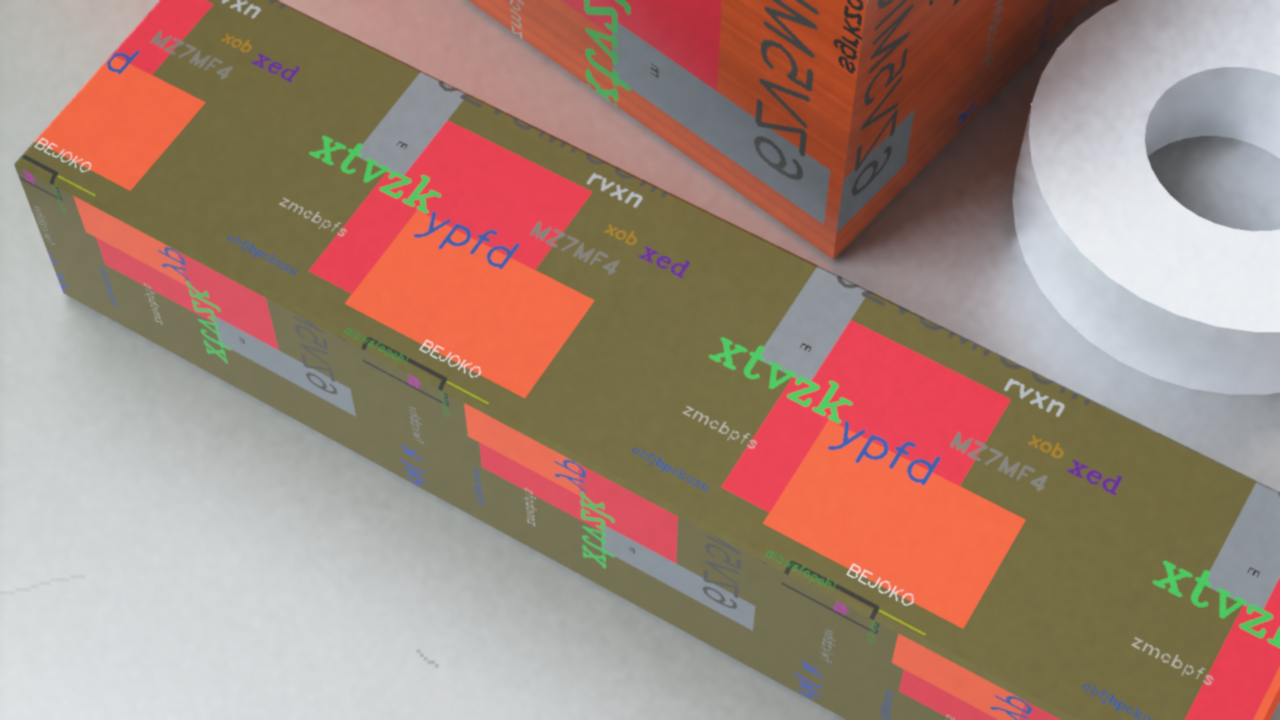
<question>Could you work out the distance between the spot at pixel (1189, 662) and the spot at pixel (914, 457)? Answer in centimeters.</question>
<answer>Approximately 5 centimetres</answer>
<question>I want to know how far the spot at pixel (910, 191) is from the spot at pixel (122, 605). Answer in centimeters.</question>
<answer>Approximately 14 centimetres</answer>
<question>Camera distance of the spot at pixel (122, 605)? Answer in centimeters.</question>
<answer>Approximately 36 centimetres</answer>
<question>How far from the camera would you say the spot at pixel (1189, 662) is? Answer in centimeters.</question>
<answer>Approximately 32 centimetres</answer>
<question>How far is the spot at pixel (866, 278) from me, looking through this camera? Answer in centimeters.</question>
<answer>Approximately 39 centimetres</answer>
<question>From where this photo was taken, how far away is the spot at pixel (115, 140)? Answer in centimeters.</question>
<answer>Approximately 36 centimetres</answer>
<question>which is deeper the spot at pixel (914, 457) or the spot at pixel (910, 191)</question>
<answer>The spot at pixel (910, 191)</answer>
